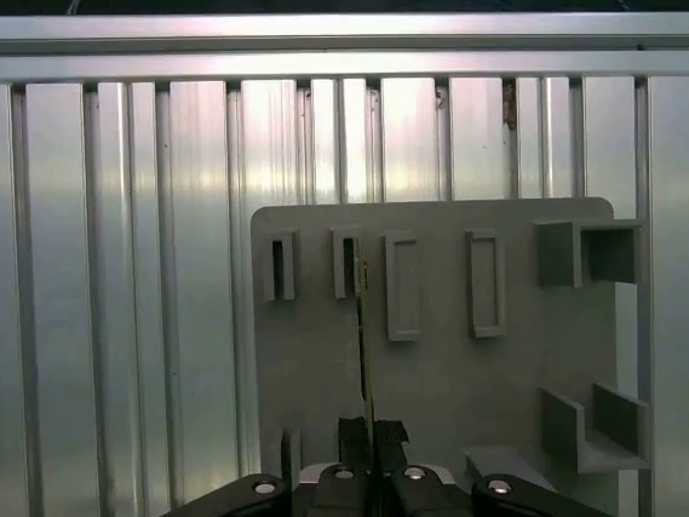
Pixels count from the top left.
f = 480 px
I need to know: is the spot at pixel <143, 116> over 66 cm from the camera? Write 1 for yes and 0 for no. 0
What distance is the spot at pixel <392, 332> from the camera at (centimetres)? Roughly 25.9 cm
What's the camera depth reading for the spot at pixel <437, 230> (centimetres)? Roughly 26.9 cm
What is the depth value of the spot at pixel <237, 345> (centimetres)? Roughly 27.4 cm
